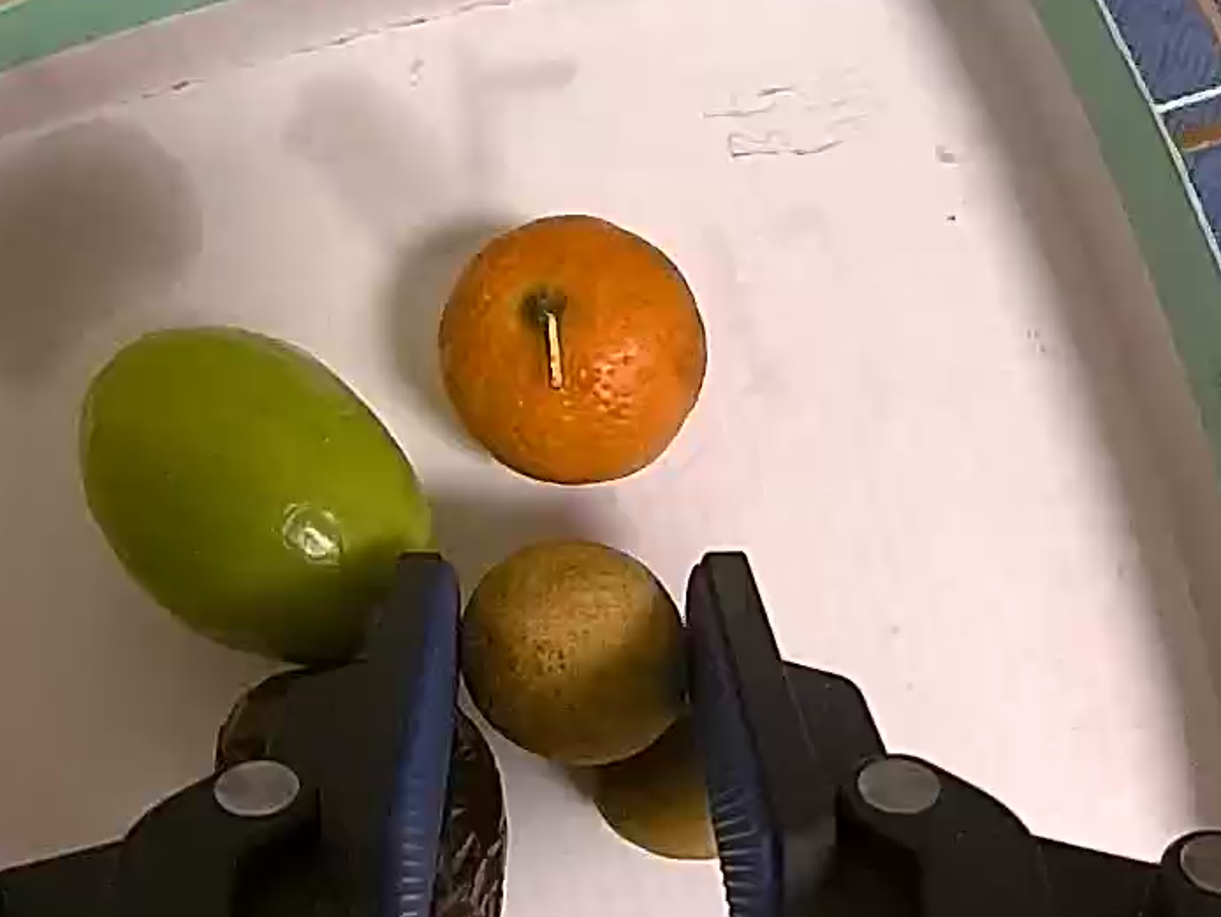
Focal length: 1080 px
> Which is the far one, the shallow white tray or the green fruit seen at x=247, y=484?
The shallow white tray
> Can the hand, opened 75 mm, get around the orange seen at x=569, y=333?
Yes
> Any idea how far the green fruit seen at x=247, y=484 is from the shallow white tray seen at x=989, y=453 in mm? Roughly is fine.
Around 104 mm
